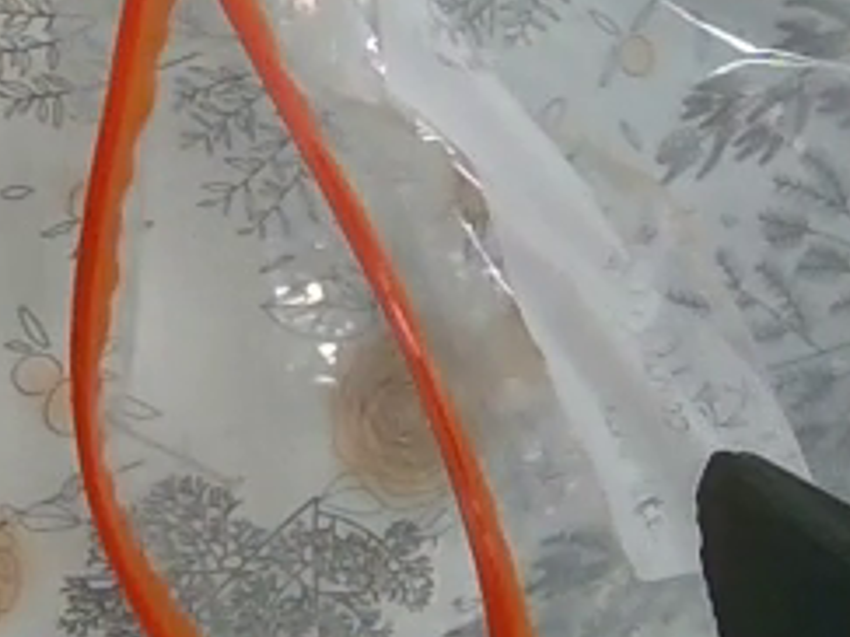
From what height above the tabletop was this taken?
10.8 inches
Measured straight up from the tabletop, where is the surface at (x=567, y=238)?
3.1 inches
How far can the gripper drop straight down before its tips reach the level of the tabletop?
5.5 inches
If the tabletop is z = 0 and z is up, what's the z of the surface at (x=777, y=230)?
0.0 inches
